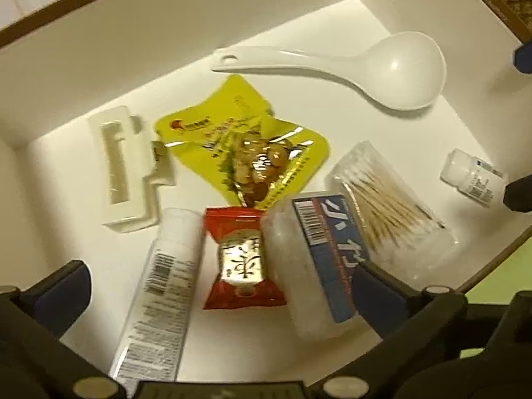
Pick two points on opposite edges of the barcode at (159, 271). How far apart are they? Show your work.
True size ≈ 2.4 cm
Endpoints: (153, 293), (165, 255)
Size in pixels = √((165 - 153)² + (293 - 255)²) = 40 px
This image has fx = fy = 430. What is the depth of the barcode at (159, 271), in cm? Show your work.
Distance from the camera = focal length × true size / size in pixels = 430 × 2.4 / 40 = 25.8 cm
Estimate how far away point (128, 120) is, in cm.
29.5
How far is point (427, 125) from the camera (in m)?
0.310
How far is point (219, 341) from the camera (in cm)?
25.5
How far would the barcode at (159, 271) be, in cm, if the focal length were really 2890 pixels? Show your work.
Distance from the camera = focal length × true size / size in pixels = 2890 × 2.4 / 40 = 173.4 cm
